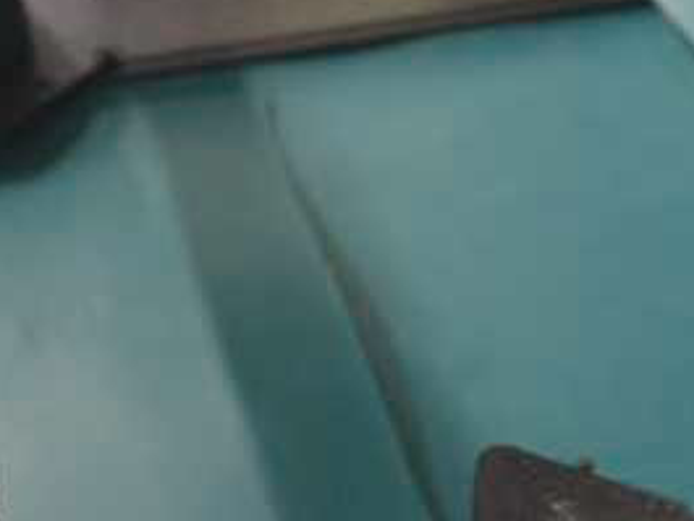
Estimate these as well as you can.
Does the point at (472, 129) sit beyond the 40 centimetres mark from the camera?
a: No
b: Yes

b: Yes

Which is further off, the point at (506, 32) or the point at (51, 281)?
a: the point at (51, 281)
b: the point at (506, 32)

b: the point at (506, 32)

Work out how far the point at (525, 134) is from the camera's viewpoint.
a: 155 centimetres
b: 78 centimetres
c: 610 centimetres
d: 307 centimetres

b: 78 centimetres

